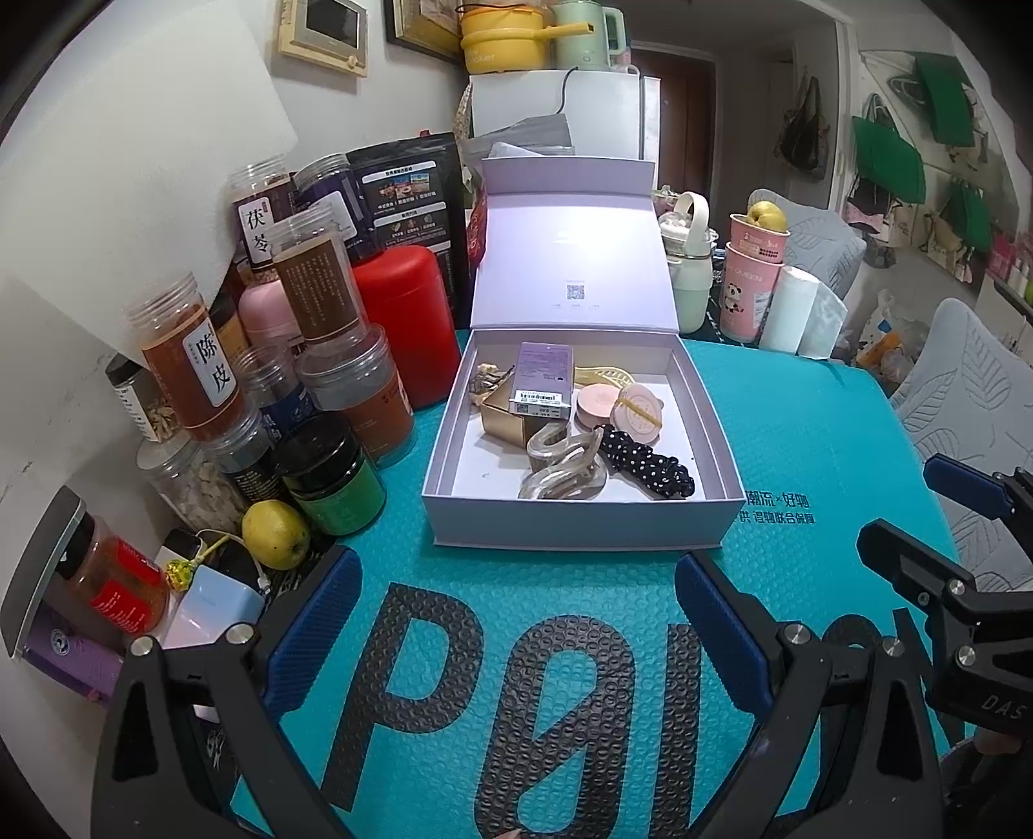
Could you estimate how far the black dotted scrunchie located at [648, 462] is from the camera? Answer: 30.7 cm
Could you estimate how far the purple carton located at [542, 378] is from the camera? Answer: 33.6 cm
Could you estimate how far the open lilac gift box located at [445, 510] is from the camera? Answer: 25.8 cm
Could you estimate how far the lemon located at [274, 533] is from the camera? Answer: 25.1 cm
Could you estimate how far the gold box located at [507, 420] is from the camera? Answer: 33.7 cm
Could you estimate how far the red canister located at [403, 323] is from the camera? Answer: 34.0 cm
